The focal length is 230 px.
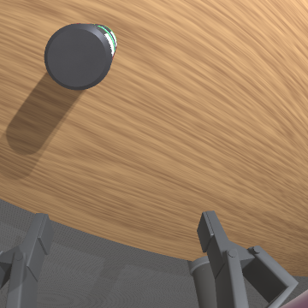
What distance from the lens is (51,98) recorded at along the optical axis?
295 mm

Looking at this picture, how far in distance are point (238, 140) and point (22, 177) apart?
37.7cm

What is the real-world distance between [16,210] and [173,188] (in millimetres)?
1308

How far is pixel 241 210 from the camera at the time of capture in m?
0.46

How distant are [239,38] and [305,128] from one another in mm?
218

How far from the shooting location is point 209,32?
0.896 ft

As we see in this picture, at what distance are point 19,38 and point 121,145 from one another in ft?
0.71

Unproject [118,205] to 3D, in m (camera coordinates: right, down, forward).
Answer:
(-0.065, 0.096, 0.414)

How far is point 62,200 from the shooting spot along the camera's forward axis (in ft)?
1.30

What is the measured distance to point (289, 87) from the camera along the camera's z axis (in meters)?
0.33

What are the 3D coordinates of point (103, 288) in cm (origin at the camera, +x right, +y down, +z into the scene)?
(-45.2, 130.3, 192.3)

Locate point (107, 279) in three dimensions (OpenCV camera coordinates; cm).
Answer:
(-39.2, 112.1, 181.7)

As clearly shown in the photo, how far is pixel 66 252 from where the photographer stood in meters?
1.56

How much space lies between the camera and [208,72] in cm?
30.3

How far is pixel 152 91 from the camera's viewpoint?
0.31m

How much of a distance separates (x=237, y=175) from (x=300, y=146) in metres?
0.14

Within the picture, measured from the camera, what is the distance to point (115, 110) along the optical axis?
31.8 cm
